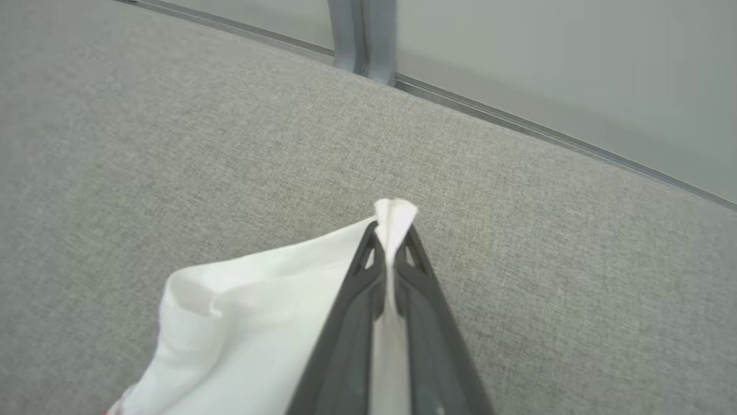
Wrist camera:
From where the picture was taken, pixel (52,142) is about 16.1 centimeters away.
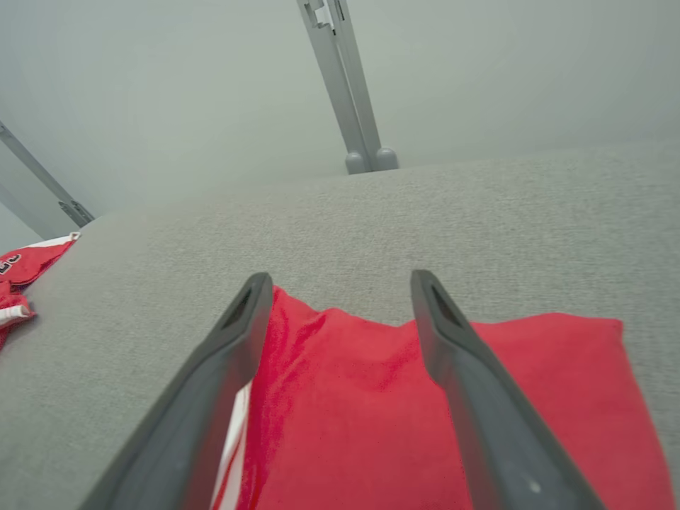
From where the picture was taken, pixel (520,290) is about 22.8 centimeters away.
